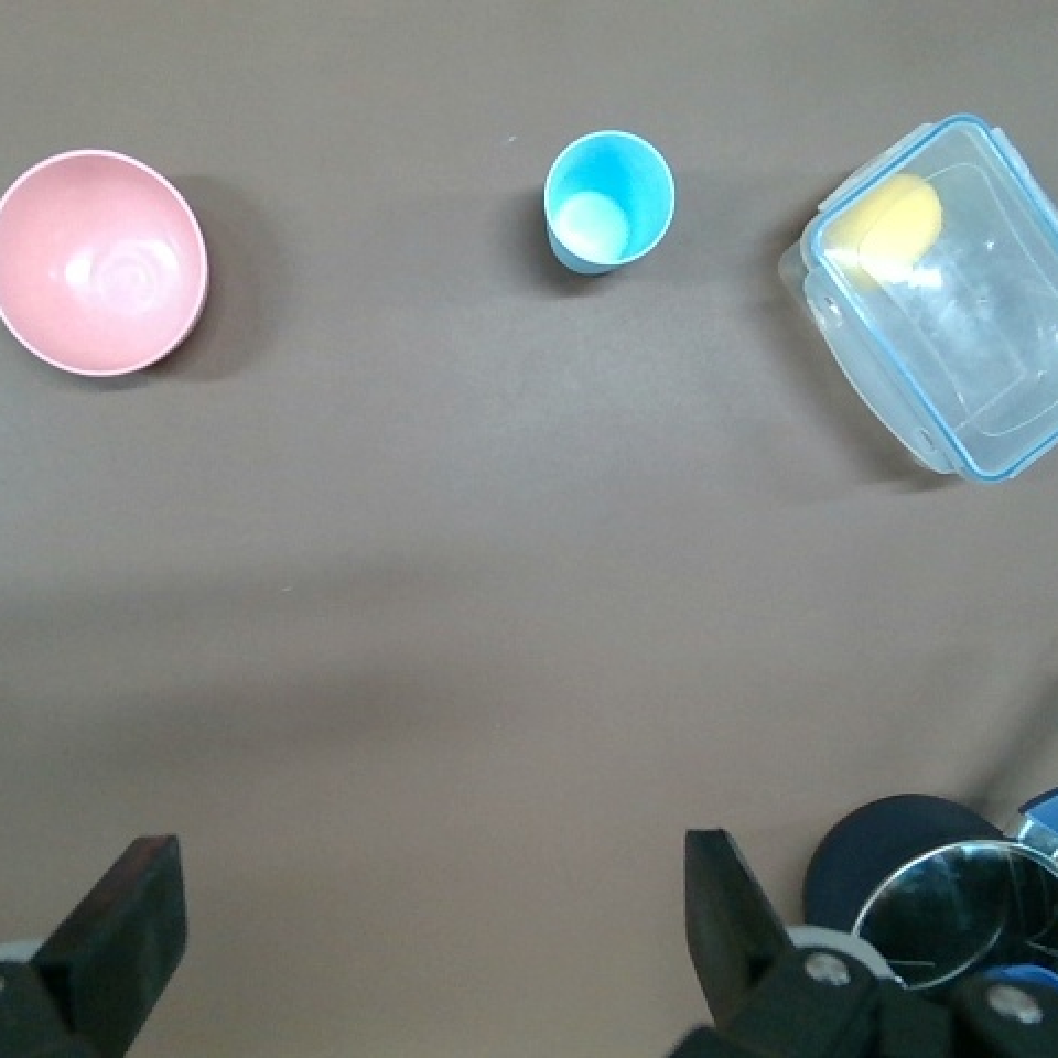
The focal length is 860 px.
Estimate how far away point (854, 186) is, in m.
0.511
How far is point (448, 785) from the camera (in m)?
0.609
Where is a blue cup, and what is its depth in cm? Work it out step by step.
Location: (609, 188)
Opposite edges: (609, 131), (609, 270)
Size in the image = 270 - 131 = 139 px
Actual size ≈ 8.6 cm
Depth = focal length × actual size / size in the image = 860 × 8.6 / 139 = 53.2 cm
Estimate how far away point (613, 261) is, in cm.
56.2
